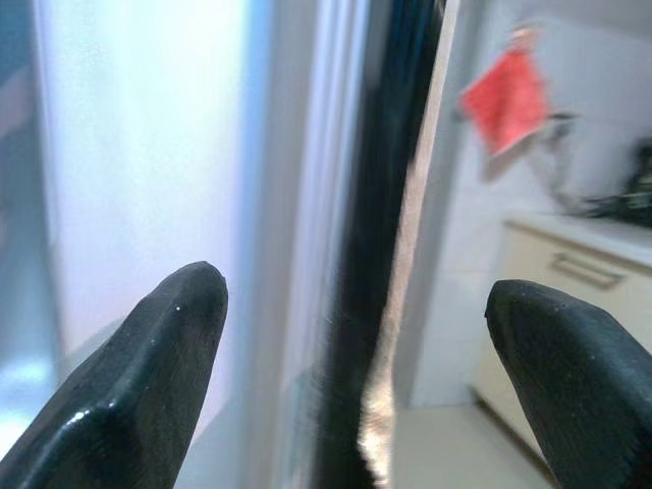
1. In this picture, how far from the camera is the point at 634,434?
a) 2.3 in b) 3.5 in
a
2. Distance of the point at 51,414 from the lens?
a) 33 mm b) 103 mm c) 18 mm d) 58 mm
d
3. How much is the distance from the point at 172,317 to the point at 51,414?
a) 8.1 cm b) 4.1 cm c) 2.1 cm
c
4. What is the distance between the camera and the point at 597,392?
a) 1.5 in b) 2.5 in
b
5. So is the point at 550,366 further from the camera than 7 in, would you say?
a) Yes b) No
b
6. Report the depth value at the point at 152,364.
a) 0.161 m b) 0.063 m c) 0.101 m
b
